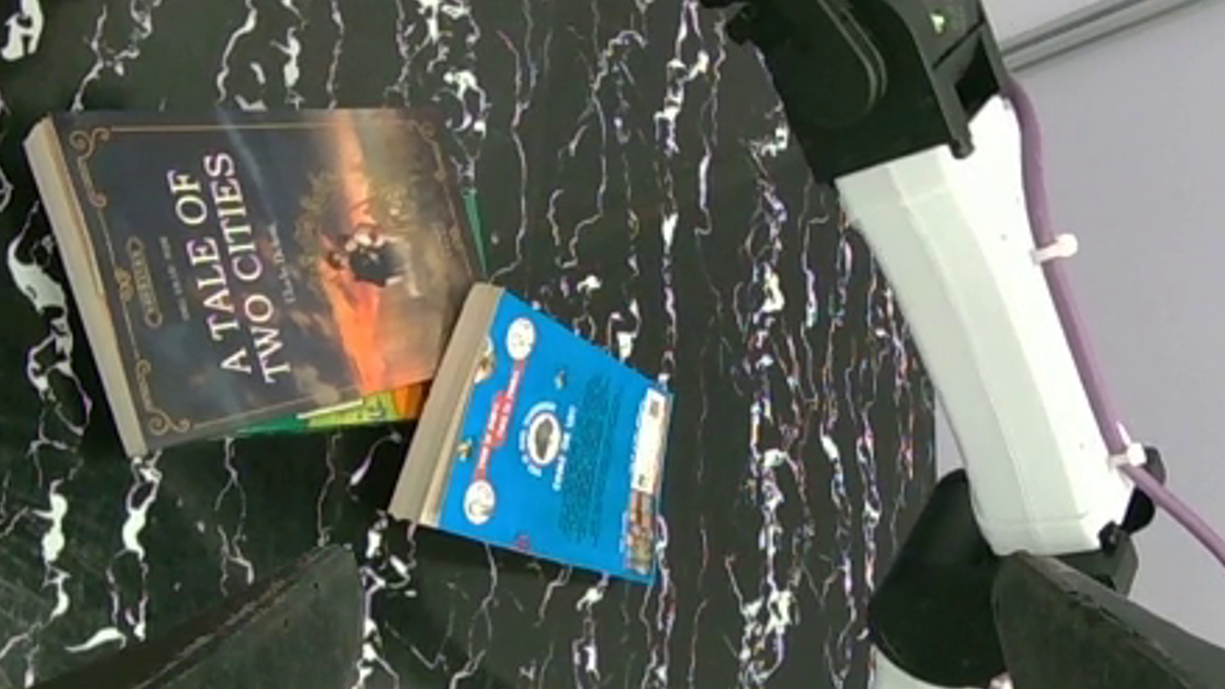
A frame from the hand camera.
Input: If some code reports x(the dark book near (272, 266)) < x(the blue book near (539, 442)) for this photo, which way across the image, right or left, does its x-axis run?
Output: right
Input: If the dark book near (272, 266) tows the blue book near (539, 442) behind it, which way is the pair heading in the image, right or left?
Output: left
